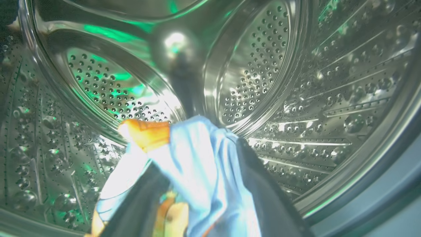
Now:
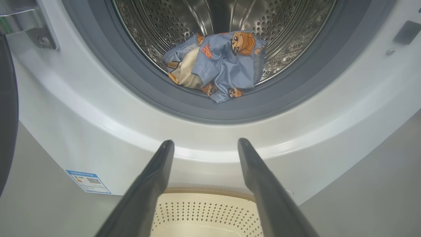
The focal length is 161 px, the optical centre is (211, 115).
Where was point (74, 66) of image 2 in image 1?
out of view
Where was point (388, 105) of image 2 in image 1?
out of view
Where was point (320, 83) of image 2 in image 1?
out of view
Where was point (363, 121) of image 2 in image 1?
out of view
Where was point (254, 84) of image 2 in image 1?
out of view
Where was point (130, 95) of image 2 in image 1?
out of view
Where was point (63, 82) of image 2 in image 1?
out of view
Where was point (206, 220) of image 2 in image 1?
out of view
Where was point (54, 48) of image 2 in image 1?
out of view
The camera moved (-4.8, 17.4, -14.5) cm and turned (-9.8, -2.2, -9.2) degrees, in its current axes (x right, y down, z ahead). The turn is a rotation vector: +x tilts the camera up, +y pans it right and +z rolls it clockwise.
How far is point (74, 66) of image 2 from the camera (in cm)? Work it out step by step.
Same point in image 1: out of view, so can't triangulate
Estimated depth ~ 18.4 cm
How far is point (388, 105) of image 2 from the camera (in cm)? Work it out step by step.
Same point in image 1: out of view, so can't triangulate
Estimated depth ~ 20.0 cm
